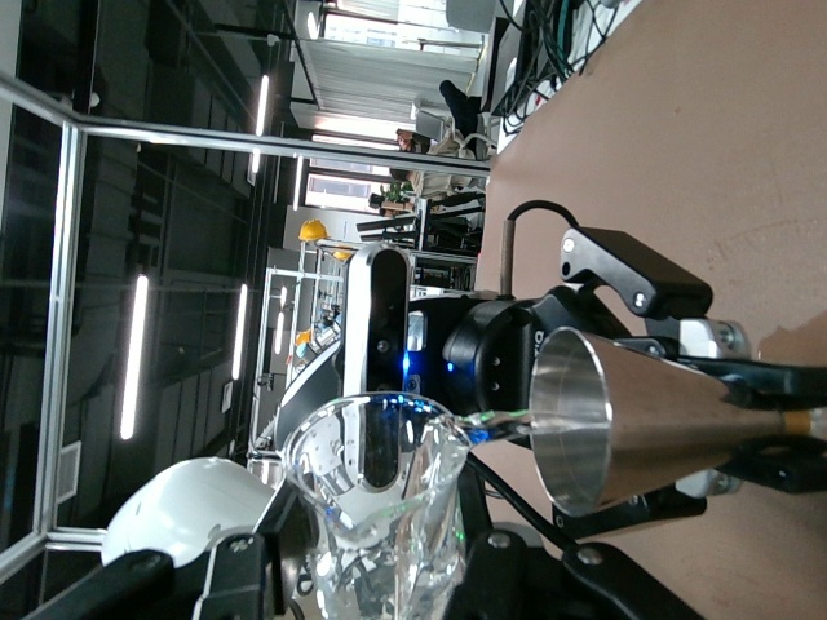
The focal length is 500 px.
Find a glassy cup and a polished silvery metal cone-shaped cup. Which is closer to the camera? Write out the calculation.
Glassy cup: at (375, 461), depth ~ 15.4 cm
Polished silvery metal cone-shaped cup: at (627, 420), depth ~ 11.1 cm
Comparison: 11.1 < 15.4
Closer to the camera: polished silvery metal cone-shaped cup
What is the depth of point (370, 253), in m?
0.239
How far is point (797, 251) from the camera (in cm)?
34.2
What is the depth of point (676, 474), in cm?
12.4
